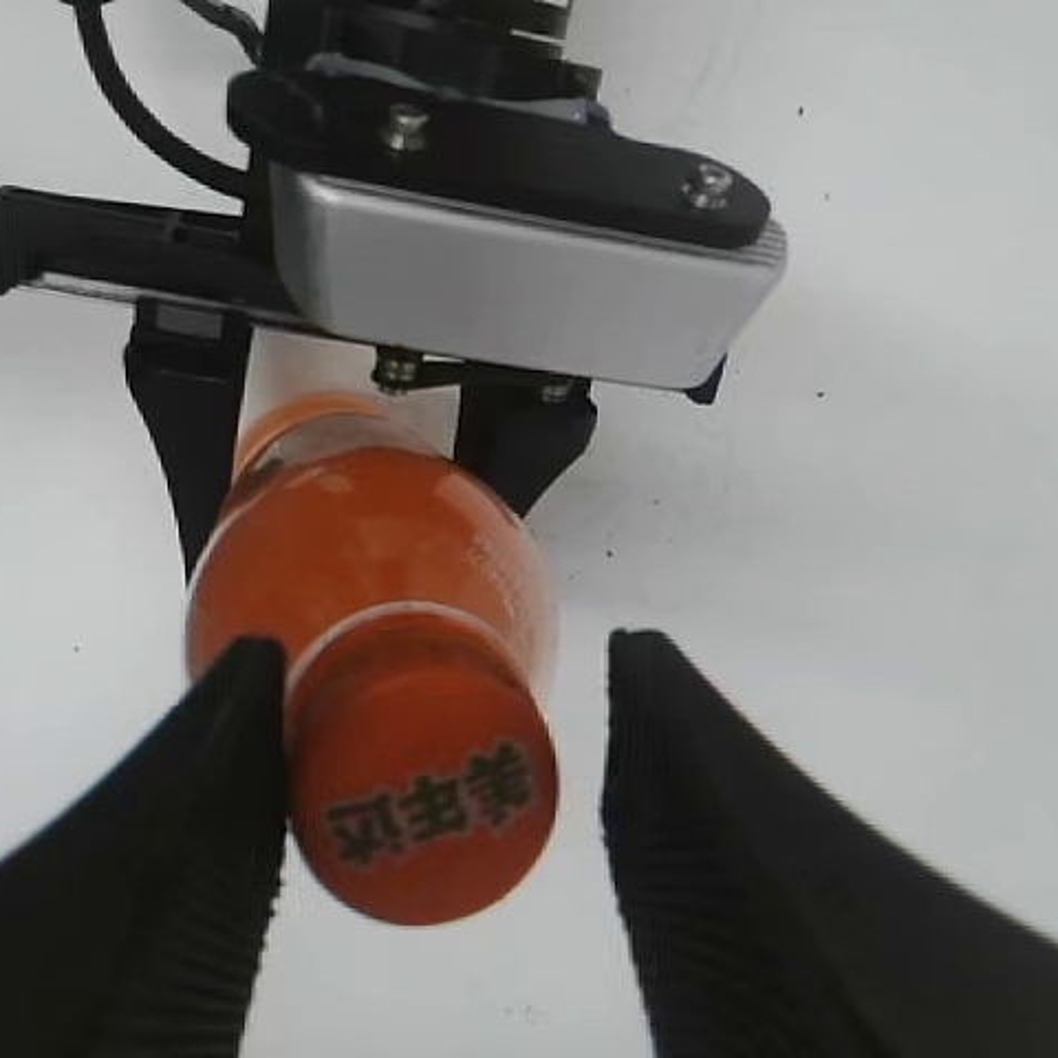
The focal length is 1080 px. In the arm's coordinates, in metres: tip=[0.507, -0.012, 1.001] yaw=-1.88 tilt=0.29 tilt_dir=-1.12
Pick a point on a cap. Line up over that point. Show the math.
Cap: at (422, 796)
Going straight down, the gripper lands at: (455, 716)
Gap right in the picture: about -0.006 m
Gap up in the picture: about -0.004 m
Picture right, in the arm's axes = (cos(yaw), sin(yaw)) = (cos(-1.88), sin(-1.88)) = (-0.304, -0.953)
Picture up, in the arm's axes = (-sin(yaw), cos(yaw)) = (0.953, -0.304)
Move = gap right * picture right + gap up * picture up = -0.006 * (-0.304, -0.953) + (-0.004) * (0.953, -0.304) = (-0.002, 0.007) m
New position = tip + move = (0.507, -0.012) + (-0.002, 0.007) = (0.505, -0.005) m
Length of the move = sqrt((-0.002)^2 + 0.007^2) = 0.007 m
Lined up already (within 0.02 m)? 0.007 < 0.02, so yes
